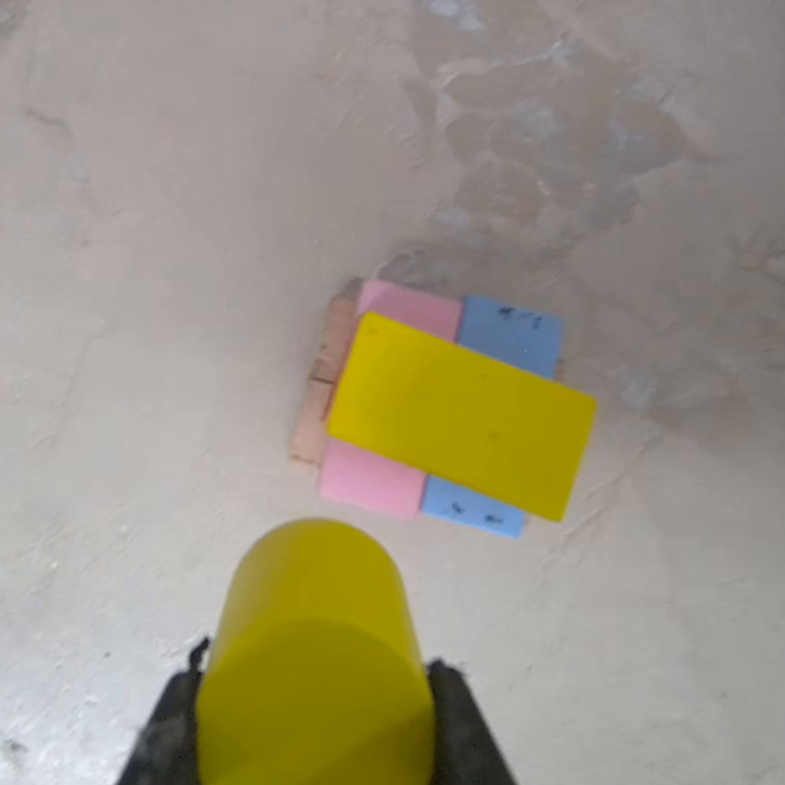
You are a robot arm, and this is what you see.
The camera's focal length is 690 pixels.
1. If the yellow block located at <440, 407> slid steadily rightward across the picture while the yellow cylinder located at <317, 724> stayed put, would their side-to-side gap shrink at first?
No.
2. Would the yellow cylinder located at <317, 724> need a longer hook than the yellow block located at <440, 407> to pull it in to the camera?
No.
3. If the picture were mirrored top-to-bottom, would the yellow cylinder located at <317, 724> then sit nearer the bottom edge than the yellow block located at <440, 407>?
No.
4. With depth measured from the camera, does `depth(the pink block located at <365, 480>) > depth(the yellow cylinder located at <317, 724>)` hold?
Yes.
